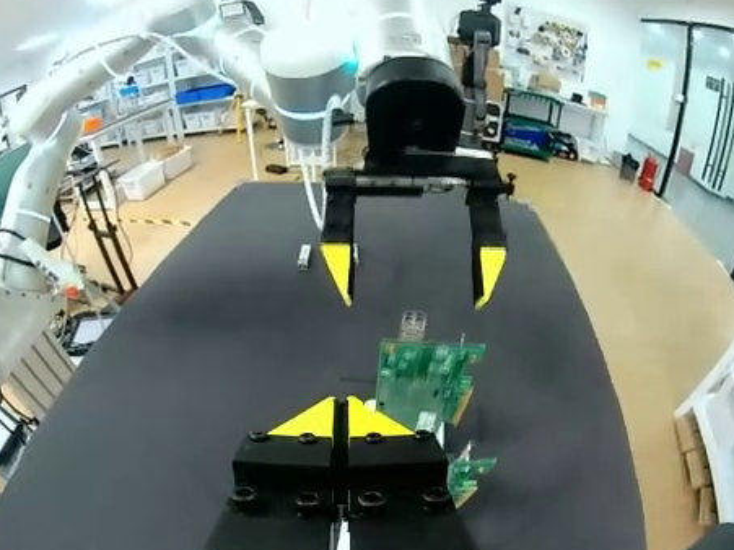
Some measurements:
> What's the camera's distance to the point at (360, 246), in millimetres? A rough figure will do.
554
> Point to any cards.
(430, 375)
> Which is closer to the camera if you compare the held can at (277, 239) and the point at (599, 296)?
not in the image
